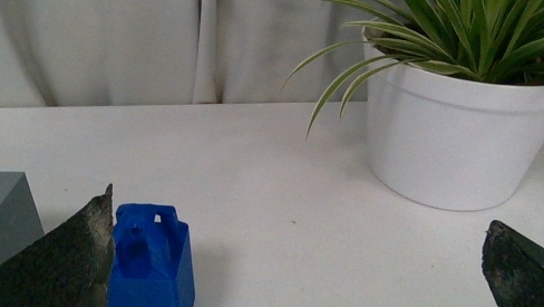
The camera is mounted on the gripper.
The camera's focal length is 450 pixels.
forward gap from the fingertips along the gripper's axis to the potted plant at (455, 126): 22.4 cm
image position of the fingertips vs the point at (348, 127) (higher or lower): Lower
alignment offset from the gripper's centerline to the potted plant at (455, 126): Right 14.8 cm; down 10.0 cm
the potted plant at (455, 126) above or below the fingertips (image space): Above
